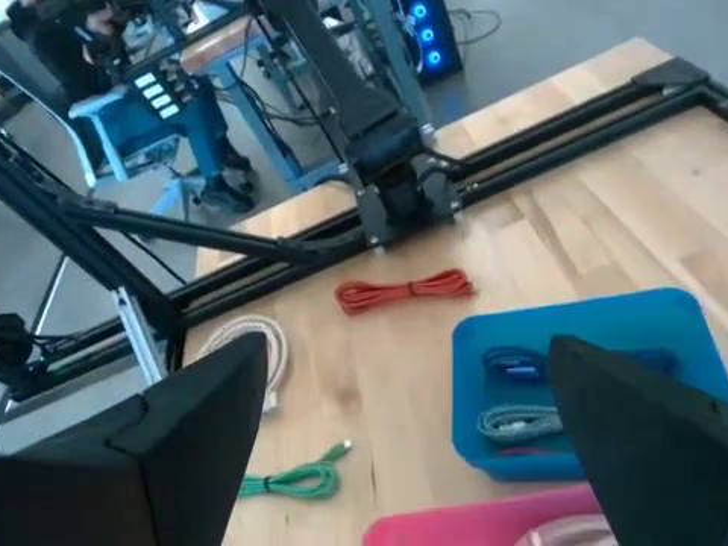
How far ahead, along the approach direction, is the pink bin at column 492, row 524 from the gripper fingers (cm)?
Approximately 16.1 centimeters.
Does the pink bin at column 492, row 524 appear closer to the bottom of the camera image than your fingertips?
Yes.
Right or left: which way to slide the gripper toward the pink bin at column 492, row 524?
Right, that's it.
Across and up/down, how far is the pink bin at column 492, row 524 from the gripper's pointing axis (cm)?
It's 7.7 centimeters right and 22.9 centimeters down.
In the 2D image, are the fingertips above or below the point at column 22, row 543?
In the 2D image, the fingertips are above the point at column 22, row 543.
